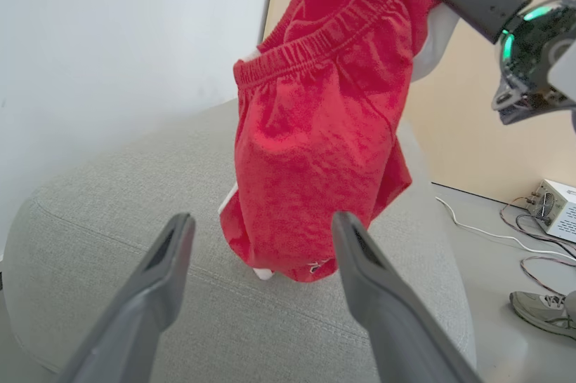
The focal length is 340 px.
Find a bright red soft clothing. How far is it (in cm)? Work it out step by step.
Pixel: (324, 83)
Opposite edges: (235, 66), (402, 109)
Apparent size = √((402 - 235)² + (109 - 66)²) = 172 px
Real size ≈ 9.4 cm
Distance from the camera = focal length · real size / apparent size = 340 · 9.4 / 172 = 18.6 cm
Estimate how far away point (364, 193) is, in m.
0.178
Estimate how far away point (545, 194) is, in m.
1.350
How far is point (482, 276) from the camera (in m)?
0.986
